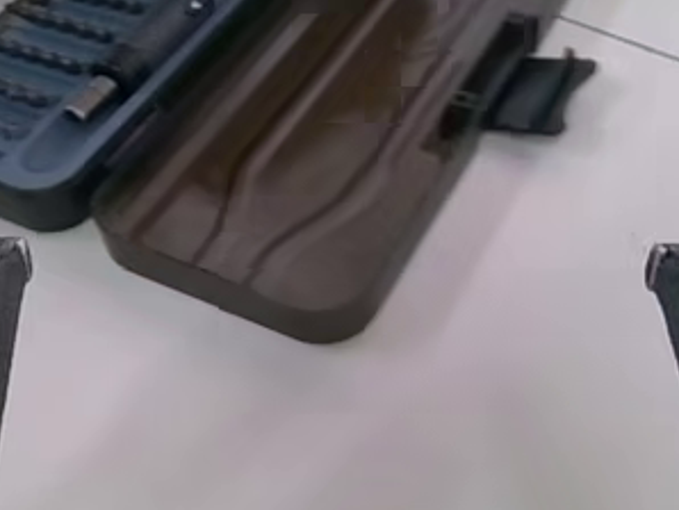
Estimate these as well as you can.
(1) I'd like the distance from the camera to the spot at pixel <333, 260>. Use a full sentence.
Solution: From where the picture was taken, the spot at pixel <333, 260> is about 9.2 inches away.
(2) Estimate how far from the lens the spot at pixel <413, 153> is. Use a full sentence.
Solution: In camera coordinates, the spot at pixel <413, 153> has a depth of 10.3 inches.
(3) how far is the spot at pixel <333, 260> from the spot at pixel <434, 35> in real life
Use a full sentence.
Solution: The estimated distance from the spot at pixel <333, 260> to the spot at pixel <434, 35> is 4.1 inches.
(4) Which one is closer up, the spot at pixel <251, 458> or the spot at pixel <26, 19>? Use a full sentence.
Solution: Looking at the spot at pixel <251, 458> and the spot at pixel <26, 19>, the camera sits closer to the spot at pixel <251, 458>.
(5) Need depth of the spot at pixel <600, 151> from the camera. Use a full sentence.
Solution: The spot at pixel <600, 151> lies at roughly 10.4 inches from the camera.
